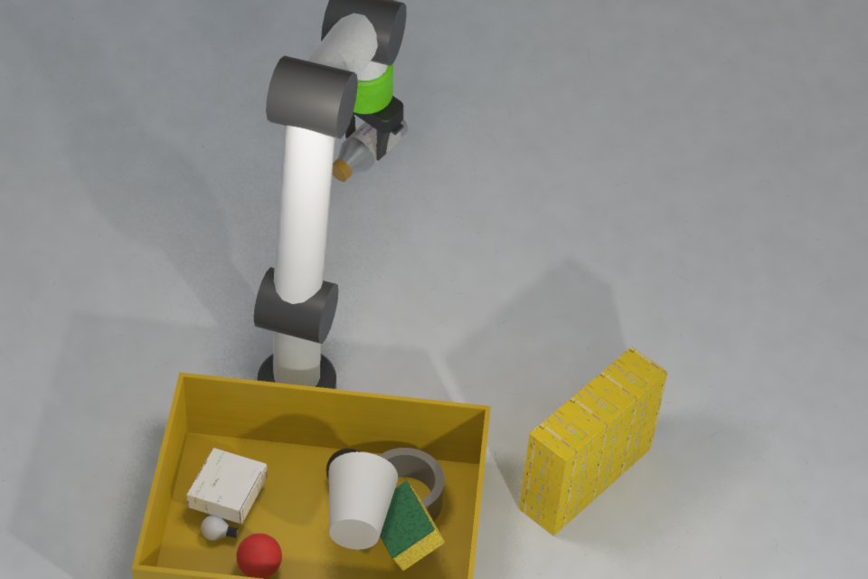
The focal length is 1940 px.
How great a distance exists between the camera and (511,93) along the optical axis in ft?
9.967

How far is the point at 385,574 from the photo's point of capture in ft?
7.988

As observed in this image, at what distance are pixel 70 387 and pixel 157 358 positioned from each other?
12.5 centimetres

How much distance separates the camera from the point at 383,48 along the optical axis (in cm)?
241.2

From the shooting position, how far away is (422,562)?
2.449 meters

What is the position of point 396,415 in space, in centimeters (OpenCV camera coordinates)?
(-4.8, 16.2, 249.5)

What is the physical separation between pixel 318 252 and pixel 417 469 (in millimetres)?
320

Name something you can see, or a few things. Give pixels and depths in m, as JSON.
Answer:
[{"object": "box", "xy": [591, 441], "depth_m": 2.396}, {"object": "bottle", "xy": [361, 151], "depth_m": 2.631}]

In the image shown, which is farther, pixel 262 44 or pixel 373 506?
pixel 262 44

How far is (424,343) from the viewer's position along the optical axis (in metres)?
2.692

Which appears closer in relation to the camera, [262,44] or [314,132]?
[314,132]

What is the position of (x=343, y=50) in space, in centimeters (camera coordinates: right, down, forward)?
(-10.9, -28.8, 233.9)

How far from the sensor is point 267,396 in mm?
2493

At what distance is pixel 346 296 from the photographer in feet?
8.997

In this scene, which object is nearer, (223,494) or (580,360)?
(223,494)

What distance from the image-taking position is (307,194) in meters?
2.349

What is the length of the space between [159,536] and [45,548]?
5.76 inches

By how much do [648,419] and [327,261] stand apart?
0.550 metres
